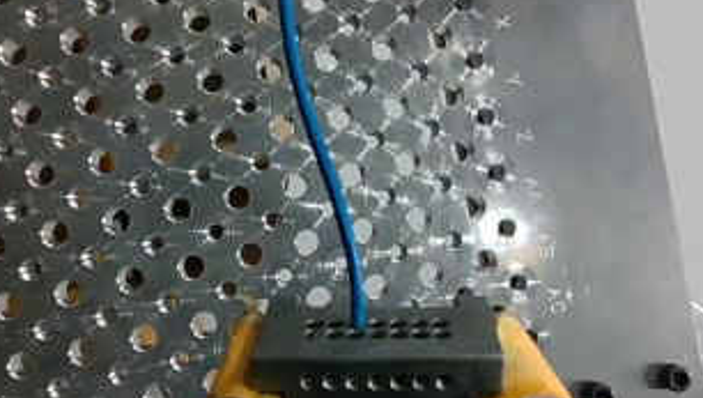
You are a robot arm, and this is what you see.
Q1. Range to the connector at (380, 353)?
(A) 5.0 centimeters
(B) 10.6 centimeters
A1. (B)

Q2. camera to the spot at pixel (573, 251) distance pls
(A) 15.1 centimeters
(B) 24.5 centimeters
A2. (B)

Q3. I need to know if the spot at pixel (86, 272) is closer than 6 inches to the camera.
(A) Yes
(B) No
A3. (B)

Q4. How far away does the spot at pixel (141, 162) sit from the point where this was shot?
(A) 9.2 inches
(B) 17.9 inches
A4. (A)

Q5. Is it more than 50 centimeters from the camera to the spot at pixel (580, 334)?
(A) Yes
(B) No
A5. (B)

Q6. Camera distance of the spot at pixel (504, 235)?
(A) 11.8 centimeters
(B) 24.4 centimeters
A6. (B)

